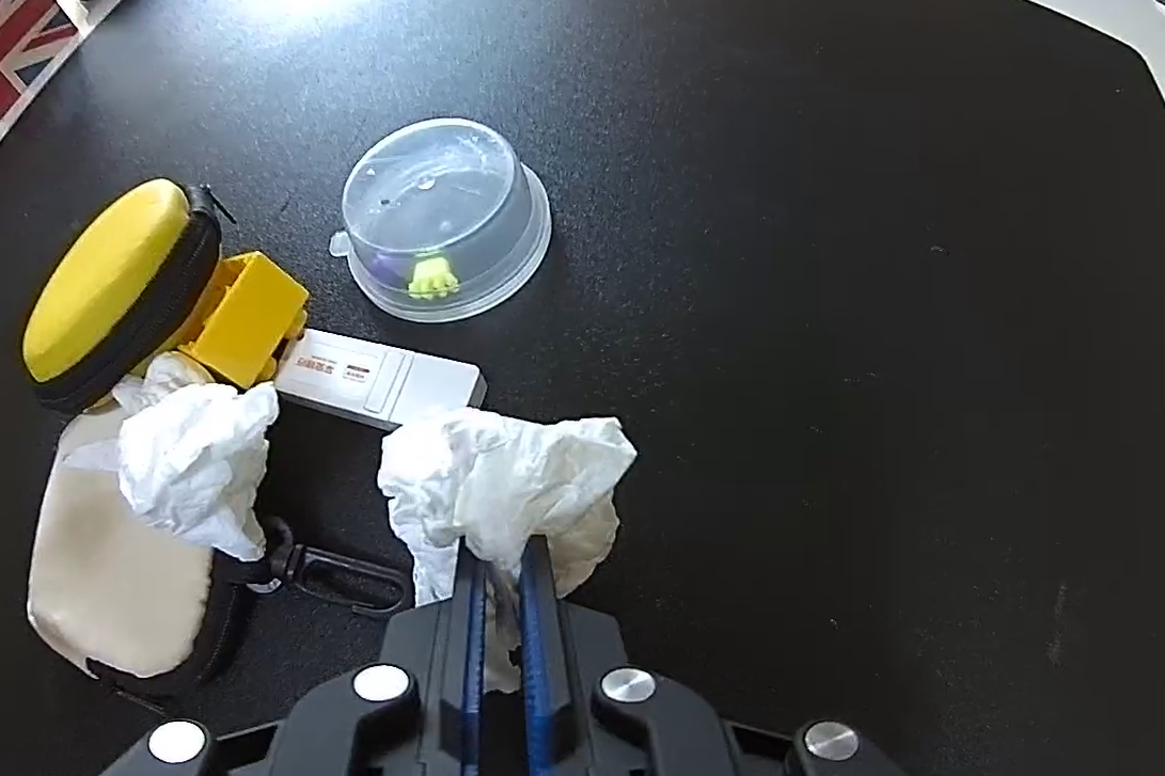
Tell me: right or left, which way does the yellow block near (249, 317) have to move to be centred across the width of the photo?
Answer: right
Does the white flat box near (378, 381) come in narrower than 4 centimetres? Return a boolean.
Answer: true
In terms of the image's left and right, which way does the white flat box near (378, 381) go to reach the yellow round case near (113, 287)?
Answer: left
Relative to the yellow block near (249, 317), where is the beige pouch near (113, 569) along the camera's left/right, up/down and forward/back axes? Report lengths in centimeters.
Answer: 3.7 centimetres to the left, 6.6 centimetres down, 1.1 centimetres back
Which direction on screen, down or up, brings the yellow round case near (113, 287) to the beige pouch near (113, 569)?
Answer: down
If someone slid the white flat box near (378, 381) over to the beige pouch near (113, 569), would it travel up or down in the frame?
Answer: down
